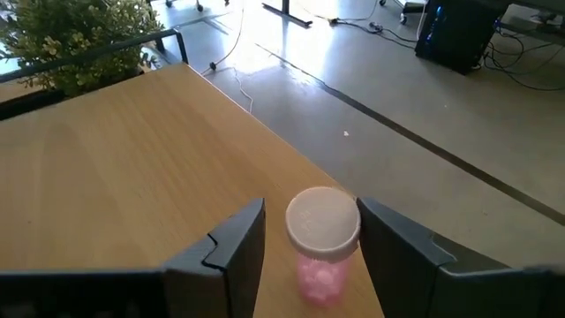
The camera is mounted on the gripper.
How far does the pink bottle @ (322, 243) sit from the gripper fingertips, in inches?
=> 0.8 in
